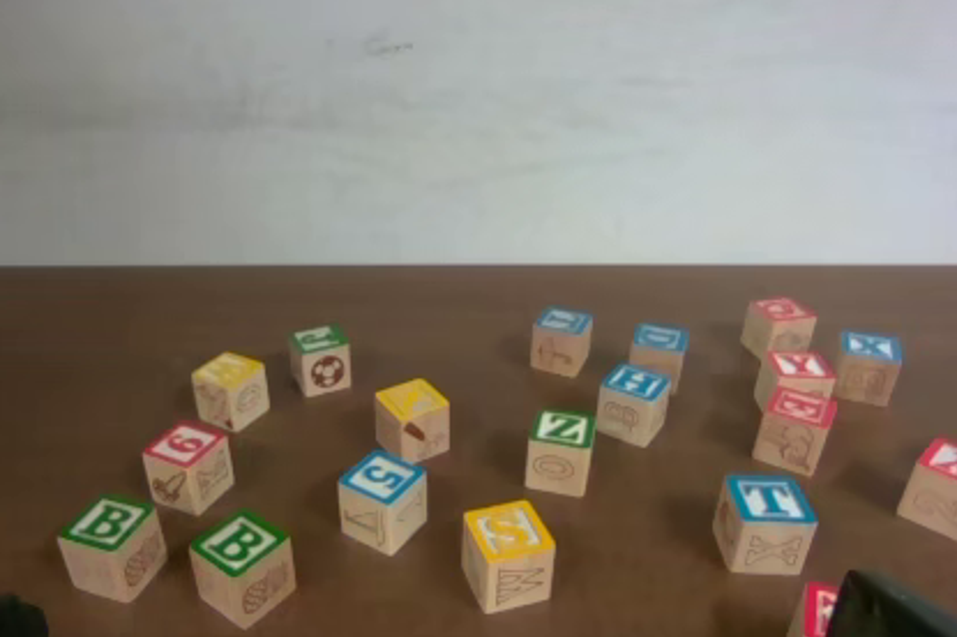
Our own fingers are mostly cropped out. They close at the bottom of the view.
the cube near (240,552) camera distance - 30.1 cm
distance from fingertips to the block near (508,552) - 21.2 cm
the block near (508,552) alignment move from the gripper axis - right 3.8 cm, down 12.6 cm
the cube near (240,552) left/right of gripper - left
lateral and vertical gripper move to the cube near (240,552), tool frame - left 7.0 cm, down 12.8 cm
